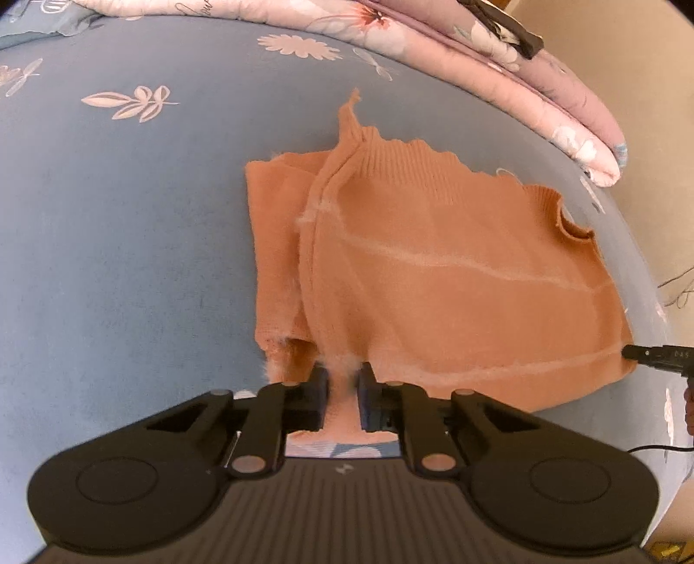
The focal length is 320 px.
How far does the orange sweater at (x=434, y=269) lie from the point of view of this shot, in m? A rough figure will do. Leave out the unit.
0.24
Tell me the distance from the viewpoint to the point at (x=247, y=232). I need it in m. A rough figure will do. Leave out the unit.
0.23
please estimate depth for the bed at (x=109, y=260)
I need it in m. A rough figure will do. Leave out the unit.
0.18
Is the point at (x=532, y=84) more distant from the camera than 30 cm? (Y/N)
Y
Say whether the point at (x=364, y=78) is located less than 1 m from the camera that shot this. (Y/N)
Y
